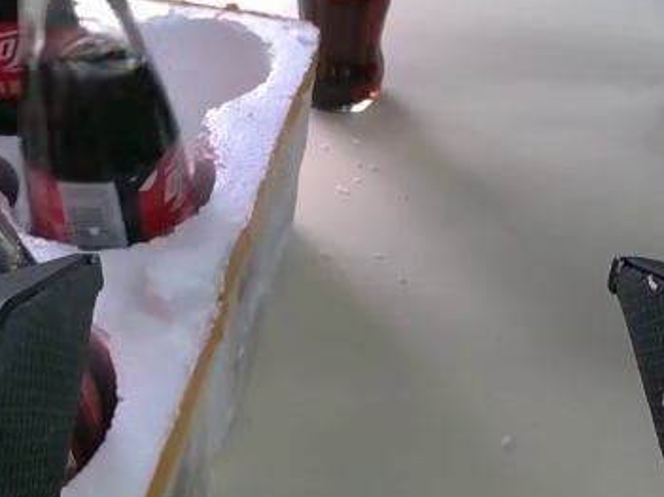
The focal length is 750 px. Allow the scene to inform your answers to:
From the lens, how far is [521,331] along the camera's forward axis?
322mm

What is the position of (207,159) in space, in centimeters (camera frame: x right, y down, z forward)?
(-4.1, -2.9, 24.5)

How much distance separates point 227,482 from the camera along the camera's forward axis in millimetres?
259

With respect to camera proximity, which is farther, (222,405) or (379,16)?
(379,16)

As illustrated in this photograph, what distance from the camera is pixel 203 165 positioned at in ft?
0.801

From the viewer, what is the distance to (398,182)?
396 millimetres

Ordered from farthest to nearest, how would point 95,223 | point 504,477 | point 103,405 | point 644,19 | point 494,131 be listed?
point 644,19 → point 494,131 → point 504,477 → point 95,223 → point 103,405

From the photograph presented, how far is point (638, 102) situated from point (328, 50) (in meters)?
0.204

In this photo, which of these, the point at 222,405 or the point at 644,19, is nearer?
the point at 222,405

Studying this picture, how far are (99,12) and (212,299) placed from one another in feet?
0.269

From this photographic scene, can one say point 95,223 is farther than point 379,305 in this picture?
No

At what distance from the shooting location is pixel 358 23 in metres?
0.412

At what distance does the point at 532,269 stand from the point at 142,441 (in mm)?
232

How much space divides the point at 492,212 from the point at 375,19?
5.08 inches

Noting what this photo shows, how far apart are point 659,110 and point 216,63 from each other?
12.00 inches

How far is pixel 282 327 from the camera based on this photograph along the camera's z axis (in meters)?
0.313

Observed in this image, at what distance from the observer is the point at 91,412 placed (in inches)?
6.71

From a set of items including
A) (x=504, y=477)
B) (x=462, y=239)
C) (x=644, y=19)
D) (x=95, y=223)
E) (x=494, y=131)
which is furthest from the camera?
(x=644, y=19)

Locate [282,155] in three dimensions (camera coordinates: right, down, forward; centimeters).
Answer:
(-1.8, -3.3, 26.3)

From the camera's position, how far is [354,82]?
432 millimetres

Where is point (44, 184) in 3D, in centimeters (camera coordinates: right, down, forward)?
(-8.4, -1.9, 21.2)

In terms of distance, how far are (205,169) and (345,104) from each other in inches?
8.28

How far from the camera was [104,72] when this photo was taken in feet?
0.652
